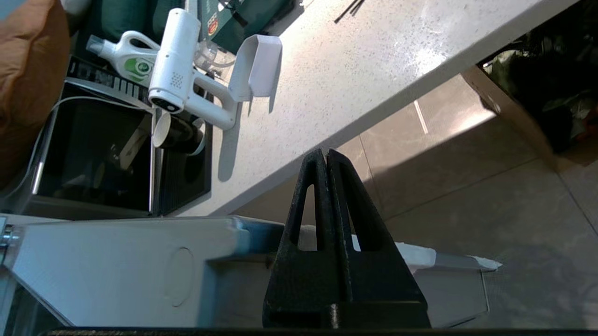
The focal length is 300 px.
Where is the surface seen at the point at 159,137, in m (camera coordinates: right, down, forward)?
(-0.339, -0.078, 0.729)

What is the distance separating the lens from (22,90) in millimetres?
666

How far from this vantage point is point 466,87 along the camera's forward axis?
120.0 cm

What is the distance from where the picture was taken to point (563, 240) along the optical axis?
90.8 cm

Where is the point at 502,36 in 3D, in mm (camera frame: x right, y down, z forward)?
(250, -164, 364)

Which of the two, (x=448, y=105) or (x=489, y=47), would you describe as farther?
(x=448, y=105)

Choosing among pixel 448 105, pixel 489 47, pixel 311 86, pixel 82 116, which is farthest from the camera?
pixel 448 105

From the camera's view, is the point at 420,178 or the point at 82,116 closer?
the point at 82,116

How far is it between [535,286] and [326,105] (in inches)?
36.77

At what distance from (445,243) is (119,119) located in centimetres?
121.0

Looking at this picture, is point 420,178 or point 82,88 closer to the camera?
point 82,88

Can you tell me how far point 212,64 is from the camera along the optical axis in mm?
689

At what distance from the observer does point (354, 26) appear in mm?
517

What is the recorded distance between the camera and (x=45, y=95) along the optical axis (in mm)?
737

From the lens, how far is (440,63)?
1.291 ft

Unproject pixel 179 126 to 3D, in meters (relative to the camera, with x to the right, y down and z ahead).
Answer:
(-0.290, -0.104, 0.729)

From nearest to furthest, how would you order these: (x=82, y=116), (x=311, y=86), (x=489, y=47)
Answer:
(x=489, y=47)
(x=311, y=86)
(x=82, y=116)

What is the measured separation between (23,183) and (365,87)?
885mm

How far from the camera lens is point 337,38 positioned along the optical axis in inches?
21.20

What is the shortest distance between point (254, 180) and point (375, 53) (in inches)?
12.66

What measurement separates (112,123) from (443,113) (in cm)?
121.0

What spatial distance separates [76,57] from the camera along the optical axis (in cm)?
91.5

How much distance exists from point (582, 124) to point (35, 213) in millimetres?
1492
